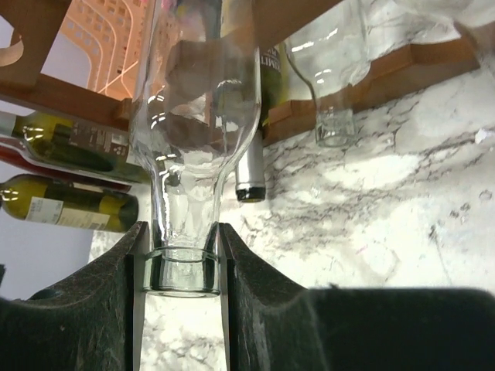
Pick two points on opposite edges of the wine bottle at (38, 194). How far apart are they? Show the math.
Real span: about 7.1 cm
Edges: (35, 221), (41, 176)
Apparent span = sqrt((41 - 35)^2 + (221 - 176)^2) = 45 px
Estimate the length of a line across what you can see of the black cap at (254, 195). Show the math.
Real span: about 2.7 cm
Edges: (236, 195), (265, 195)
Apparent span = 265 - 236 = 29 px
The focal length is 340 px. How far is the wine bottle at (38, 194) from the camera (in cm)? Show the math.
Depth = focal length * real span / apparent span = 340 * 7.1 / 45 = 53.6 cm
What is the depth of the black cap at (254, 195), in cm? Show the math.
Depth = focal length * real span / apparent span = 340 * 2.7 / 29 = 31.7 cm
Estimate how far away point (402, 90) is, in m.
0.234
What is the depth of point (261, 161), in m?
0.323
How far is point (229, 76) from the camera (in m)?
0.138
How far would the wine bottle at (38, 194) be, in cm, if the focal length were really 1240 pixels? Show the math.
Depth = focal length * real span / apparent span = 1240 * 7.1 / 45 = 195.6 cm
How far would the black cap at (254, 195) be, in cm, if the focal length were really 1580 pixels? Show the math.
Depth = focal length * real span / apparent span = 1580 * 2.7 / 29 = 147.1 cm
